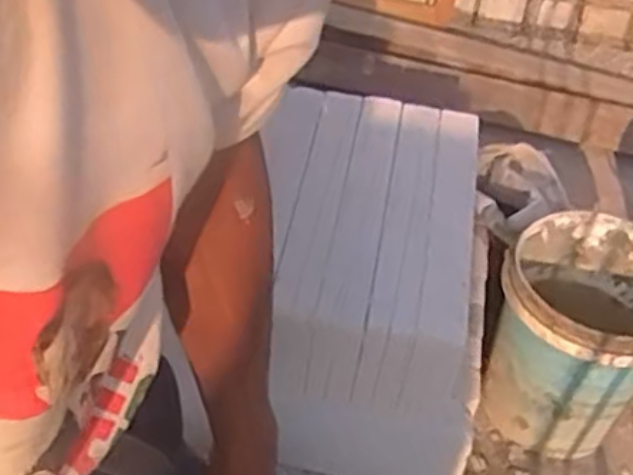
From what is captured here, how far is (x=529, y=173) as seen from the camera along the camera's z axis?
1764mm

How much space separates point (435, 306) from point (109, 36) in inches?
43.46

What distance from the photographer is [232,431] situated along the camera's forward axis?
587 millimetres

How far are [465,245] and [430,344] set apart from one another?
8.24 inches

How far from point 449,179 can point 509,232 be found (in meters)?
0.193

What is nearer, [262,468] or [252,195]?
[252,195]

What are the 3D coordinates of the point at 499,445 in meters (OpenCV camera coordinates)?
(0.335, 0.382, 1.593)

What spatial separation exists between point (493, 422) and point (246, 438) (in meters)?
1.114

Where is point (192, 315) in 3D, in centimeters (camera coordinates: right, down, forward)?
(-7.8, 4.9, 54.1)

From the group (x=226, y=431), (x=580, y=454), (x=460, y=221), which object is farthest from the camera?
(x=580, y=454)

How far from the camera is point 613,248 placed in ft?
5.096

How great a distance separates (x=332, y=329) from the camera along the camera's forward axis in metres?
1.277

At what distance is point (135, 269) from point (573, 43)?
2449 mm

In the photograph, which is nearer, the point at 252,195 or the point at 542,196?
the point at 252,195

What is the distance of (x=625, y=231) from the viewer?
5.054 feet

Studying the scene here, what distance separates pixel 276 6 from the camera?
0.291 meters

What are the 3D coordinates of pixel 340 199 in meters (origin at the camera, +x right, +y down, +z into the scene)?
(0.042, -0.066, 1.510)

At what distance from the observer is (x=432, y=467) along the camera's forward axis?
1.479 m

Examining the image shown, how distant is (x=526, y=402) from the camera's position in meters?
1.535

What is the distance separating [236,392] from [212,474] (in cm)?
6.5

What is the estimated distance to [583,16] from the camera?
8.431 ft

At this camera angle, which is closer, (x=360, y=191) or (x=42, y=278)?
(x=42, y=278)

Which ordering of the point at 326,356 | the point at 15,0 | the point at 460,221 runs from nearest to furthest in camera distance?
1. the point at 15,0
2. the point at 326,356
3. the point at 460,221
